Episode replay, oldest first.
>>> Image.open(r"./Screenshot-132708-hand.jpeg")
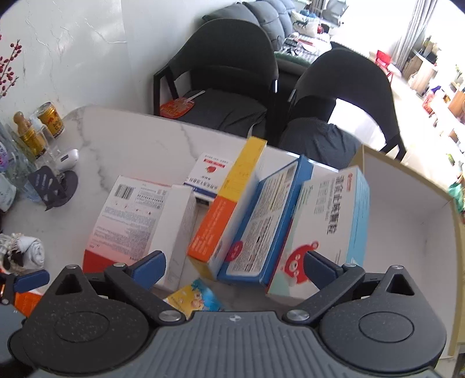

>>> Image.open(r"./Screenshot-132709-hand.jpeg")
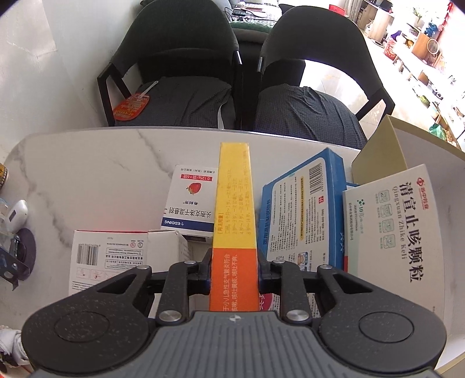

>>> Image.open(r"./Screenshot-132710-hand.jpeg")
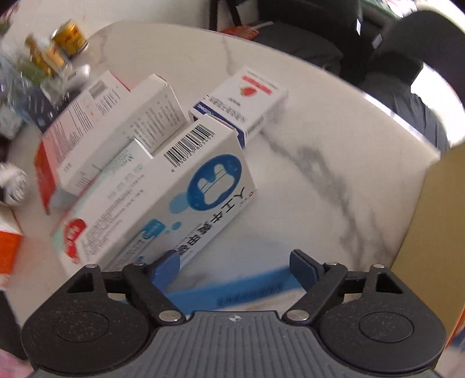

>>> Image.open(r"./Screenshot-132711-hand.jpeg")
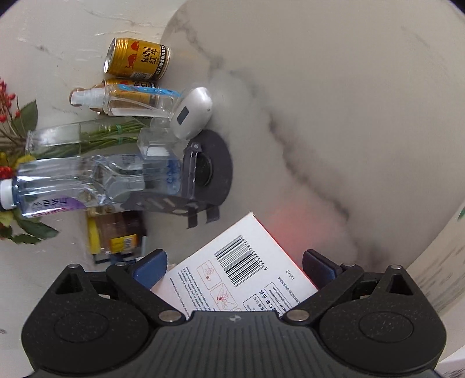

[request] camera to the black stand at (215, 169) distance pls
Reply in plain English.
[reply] 0.215 meters or so.
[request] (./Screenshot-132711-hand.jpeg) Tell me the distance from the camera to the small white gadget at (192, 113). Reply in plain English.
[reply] Somewhere near 0.199 meters.
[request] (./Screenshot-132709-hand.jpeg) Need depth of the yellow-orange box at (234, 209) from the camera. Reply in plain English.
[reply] I'd say 0.132 meters.
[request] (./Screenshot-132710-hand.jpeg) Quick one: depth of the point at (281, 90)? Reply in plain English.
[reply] 0.204 meters.
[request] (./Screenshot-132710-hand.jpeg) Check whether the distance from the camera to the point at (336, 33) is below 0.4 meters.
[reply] nope
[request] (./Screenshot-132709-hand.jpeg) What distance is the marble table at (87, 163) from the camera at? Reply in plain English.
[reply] That's 0.286 meters.
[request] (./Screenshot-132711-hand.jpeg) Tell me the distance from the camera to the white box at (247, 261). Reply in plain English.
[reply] 0.109 meters.
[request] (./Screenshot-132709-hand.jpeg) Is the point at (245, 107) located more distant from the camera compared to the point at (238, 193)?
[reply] yep
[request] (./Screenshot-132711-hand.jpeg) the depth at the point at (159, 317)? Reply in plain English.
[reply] That's 0.057 meters.
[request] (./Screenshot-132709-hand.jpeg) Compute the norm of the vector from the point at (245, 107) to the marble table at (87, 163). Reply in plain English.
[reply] It's about 0.529 meters.
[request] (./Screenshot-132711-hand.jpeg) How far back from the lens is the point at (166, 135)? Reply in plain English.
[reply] I'd estimate 0.251 meters.
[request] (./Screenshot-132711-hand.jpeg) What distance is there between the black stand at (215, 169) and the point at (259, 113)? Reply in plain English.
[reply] Roughly 0.072 meters.
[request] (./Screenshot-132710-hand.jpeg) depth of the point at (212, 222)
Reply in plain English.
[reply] I'd estimate 0.173 meters.
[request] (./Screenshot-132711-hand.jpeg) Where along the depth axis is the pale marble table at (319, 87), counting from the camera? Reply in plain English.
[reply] It's about 0.131 meters away.
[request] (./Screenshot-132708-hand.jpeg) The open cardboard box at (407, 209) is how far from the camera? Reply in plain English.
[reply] I'd say 0.341 meters.
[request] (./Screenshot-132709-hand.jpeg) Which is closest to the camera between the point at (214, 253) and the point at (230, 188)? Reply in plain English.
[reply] The point at (214, 253) is closer.
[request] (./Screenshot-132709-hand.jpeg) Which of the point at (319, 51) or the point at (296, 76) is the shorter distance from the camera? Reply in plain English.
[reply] That's the point at (319, 51).
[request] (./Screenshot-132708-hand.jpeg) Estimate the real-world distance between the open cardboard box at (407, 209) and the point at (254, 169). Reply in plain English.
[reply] 0.337 meters or so.
